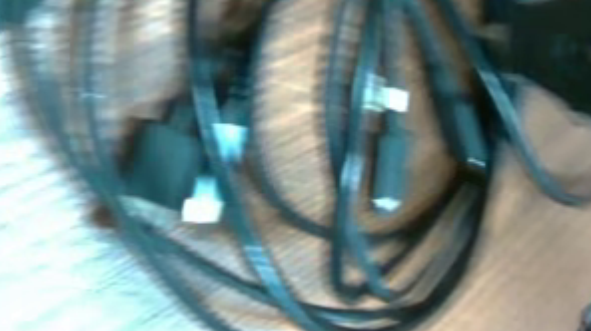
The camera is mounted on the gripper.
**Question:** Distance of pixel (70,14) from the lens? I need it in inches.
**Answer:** 5.3 inches

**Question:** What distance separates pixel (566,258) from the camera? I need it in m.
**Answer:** 0.281 meters

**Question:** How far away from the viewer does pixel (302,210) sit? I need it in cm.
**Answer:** 18.6 centimeters

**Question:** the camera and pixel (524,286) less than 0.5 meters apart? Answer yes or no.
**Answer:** yes

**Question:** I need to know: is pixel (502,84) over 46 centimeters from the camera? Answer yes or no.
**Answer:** no

